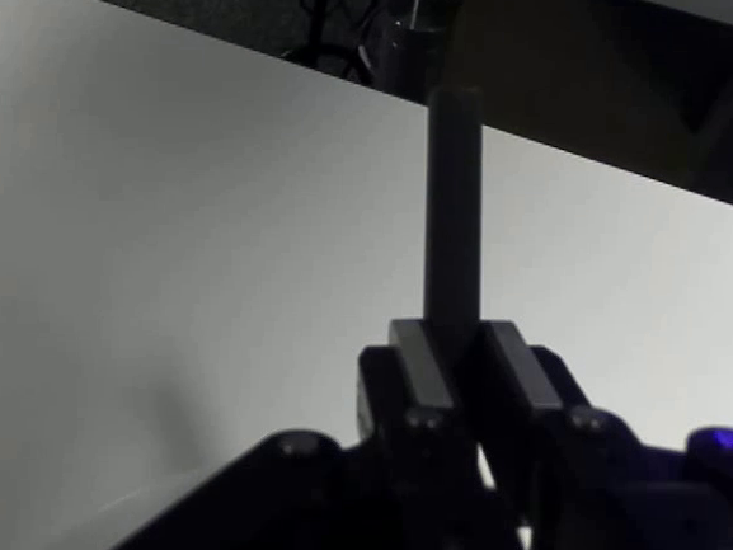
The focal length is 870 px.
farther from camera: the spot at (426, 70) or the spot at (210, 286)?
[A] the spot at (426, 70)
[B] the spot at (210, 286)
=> A
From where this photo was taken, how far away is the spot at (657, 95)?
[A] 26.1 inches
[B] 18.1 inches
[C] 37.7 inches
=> A
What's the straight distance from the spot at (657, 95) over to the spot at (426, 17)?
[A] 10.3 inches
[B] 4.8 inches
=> A
